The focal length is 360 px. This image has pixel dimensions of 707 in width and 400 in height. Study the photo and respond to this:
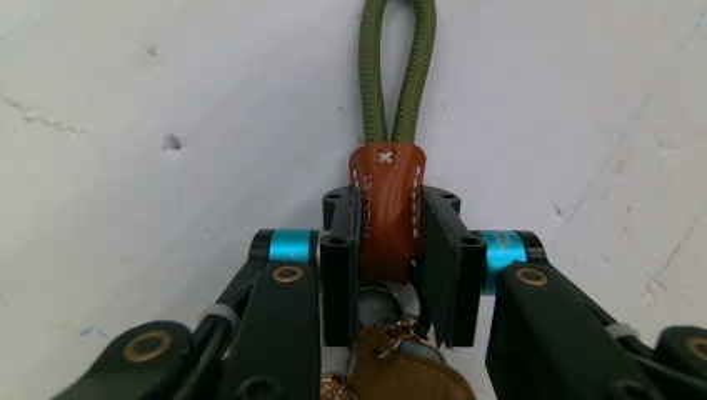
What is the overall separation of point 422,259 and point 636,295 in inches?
3.24

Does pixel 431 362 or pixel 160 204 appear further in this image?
pixel 160 204

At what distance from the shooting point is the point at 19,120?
112mm

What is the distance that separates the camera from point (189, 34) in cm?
12.1

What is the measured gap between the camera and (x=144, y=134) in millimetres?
114

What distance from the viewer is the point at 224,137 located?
11.6 centimetres

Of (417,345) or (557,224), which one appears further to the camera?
(557,224)

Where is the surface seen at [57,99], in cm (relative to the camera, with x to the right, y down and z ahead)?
(-9.4, -3.2, 11.4)

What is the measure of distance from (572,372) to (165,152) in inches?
4.59

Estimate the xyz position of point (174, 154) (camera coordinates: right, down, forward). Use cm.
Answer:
(-5.7, -1.5, 11.4)

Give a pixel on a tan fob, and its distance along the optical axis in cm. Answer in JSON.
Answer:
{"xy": [392, 375], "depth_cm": 7.4}

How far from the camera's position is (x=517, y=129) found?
12.4 cm

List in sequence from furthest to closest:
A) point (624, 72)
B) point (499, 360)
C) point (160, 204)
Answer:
point (624, 72), point (160, 204), point (499, 360)

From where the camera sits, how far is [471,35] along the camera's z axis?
12.9 cm

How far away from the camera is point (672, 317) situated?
116mm

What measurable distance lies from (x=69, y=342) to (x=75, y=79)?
0.081 m

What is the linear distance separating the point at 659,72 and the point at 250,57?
14.8 cm

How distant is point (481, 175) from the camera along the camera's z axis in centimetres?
12.0
